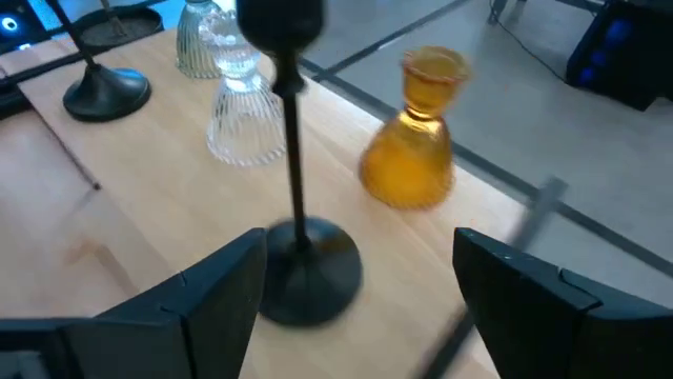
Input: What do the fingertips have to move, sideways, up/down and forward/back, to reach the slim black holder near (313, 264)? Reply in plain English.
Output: Shift 22 mm left, 48 mm down and 64 mm forward.
